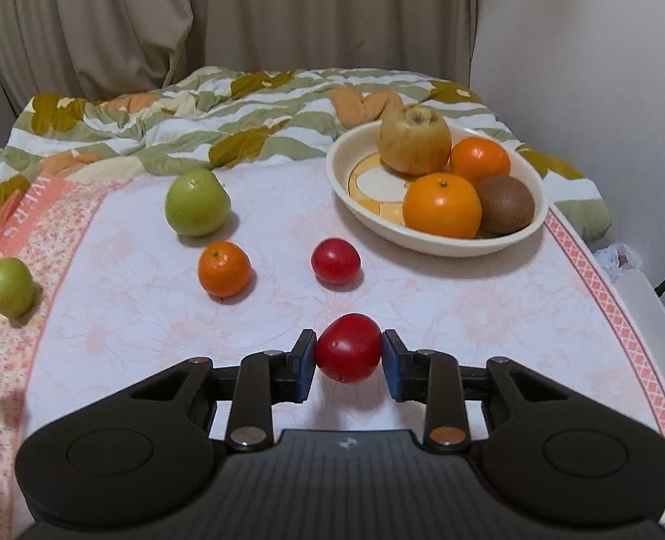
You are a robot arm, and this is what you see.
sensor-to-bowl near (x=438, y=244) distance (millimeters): 212
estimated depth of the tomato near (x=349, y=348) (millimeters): 131
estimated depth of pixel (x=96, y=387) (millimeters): 178
